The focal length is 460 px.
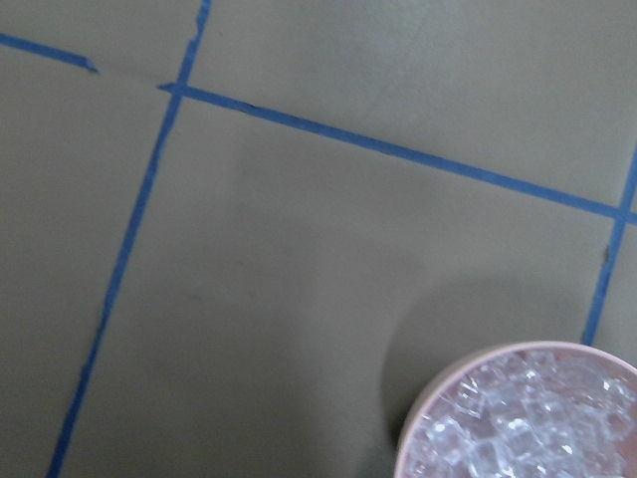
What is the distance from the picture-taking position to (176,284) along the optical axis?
1.310 feet

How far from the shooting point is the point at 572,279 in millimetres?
400

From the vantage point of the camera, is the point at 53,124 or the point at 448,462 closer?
the point at 448,462

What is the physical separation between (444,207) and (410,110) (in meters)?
0.09

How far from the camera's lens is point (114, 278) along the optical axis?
0.40m

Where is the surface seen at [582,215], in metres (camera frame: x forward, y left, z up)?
(0.402, -0.230, 0.019)

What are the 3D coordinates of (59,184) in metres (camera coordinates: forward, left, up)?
(0.402, 0.228, 0.046)

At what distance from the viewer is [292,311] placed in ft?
1.31

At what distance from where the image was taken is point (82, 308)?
39.9cm

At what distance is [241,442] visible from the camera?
395 mm

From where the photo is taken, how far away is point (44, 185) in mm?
402

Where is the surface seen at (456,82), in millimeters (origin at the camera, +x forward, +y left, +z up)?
(406, -120, 137)

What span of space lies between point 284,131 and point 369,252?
0.425 ft

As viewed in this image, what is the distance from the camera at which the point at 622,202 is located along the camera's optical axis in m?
0.40

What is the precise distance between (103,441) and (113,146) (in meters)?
0.26

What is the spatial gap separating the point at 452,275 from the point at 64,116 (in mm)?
368

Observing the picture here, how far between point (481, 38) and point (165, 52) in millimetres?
279

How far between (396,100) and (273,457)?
328 millimetres

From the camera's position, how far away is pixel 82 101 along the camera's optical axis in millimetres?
405

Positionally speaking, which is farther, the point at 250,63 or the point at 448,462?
the point at 250,63
